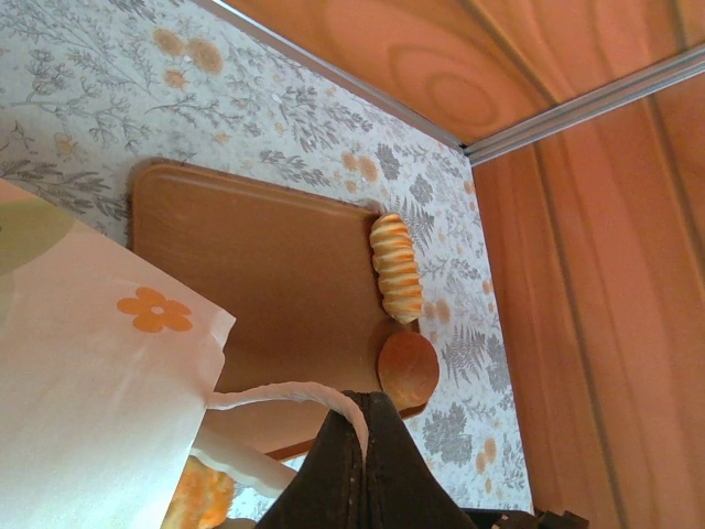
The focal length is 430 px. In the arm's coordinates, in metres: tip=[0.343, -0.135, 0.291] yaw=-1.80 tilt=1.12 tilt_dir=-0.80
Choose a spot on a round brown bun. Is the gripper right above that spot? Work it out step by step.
Round brown bun: at (408, 363)
Spot straight below the gripper: (29, 432)
Offset right in the picture ≈ 0.350 m
Offset up in the picture ≈ 0.083 m
Picture right, in the arm's axes = (cos(yaw), sin(yaw)) = (cos(-1.80), sin(-1.80)) = (-0.227, -0.974)
Picture up, in the arm's axes = (-sin(yaw), cos(yaw)) = (0.974, -0.227)
Move = offset right × picture right + offset up × picture up = 0.350 × (-0.227, -0.974) + 0.083 × (0.974, -0.227) = (0.001, -0.360) m
Goal = tip + move = (0.343, -0.135) + (0.001, -0.360) = (0.344, -0.495) m
Distance to move = √(0.001² + (-0.360)²) = 0.360 m
Lined up (within 0.02 m)? 0.360 ≥ 0.02, so no
